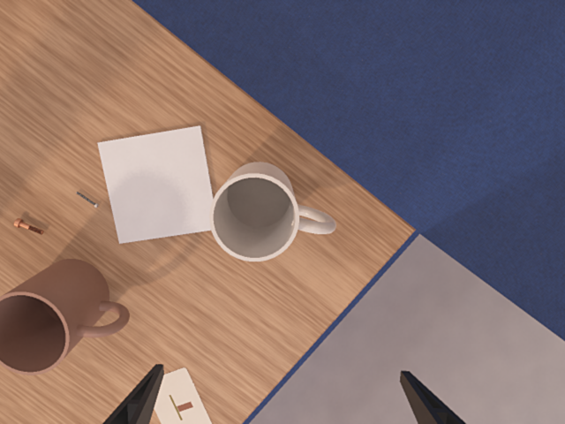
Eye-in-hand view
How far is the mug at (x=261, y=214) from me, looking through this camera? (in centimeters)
Approx. 46.2 cm
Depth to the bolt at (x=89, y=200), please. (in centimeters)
Approx. 45.6 cm
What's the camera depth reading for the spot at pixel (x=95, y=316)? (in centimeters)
Approx. 44.4 cm
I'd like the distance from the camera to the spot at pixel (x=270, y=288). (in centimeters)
Approx. 48.1 cm
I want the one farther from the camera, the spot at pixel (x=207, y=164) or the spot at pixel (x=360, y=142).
The spot at pixel (x=360, y=142)
